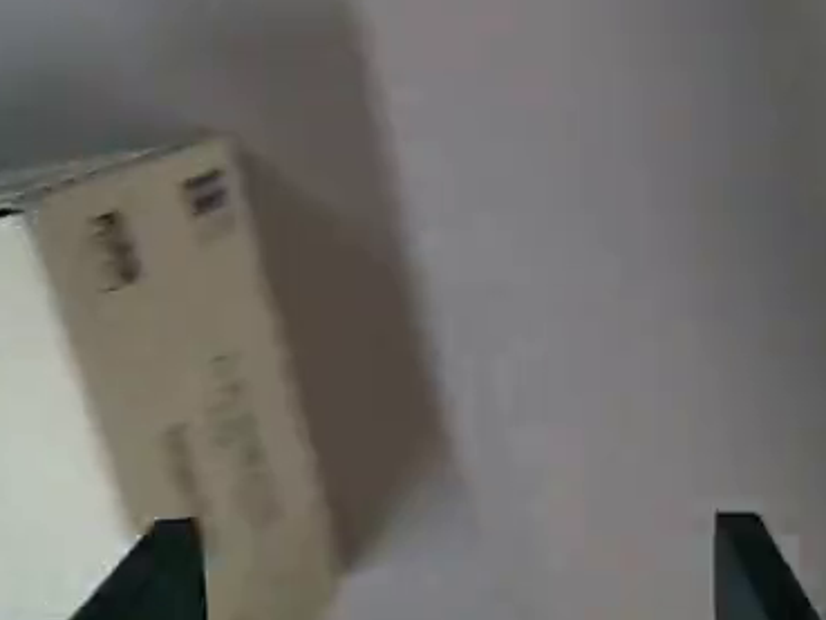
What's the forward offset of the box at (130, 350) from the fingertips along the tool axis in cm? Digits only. 28.0
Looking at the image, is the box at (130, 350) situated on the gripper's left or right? left
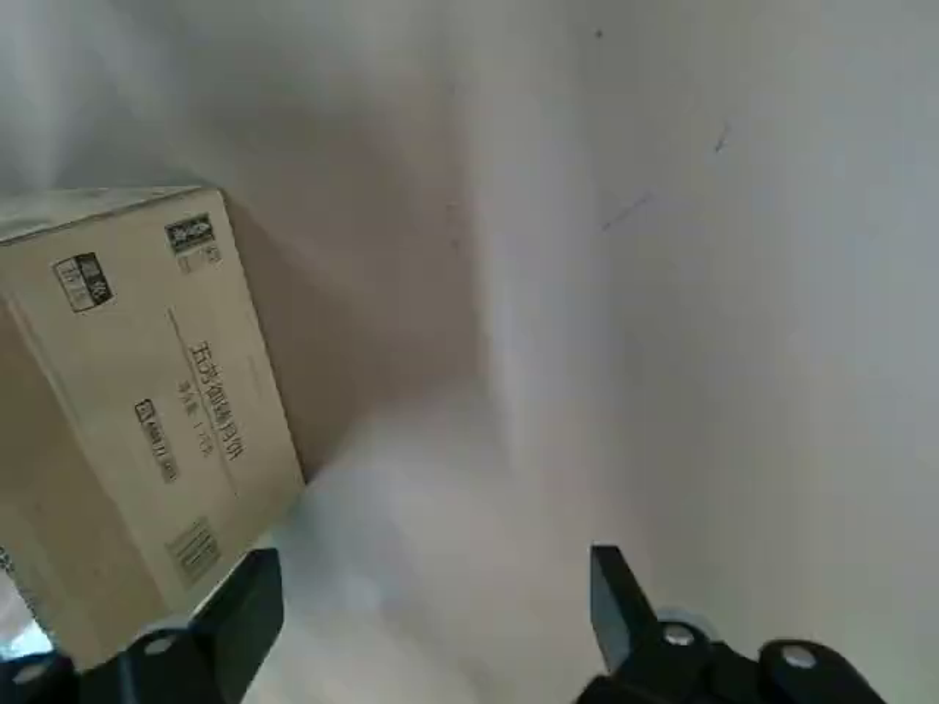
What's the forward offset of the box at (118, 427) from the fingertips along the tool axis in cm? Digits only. 27.4
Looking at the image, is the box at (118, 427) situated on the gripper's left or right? left
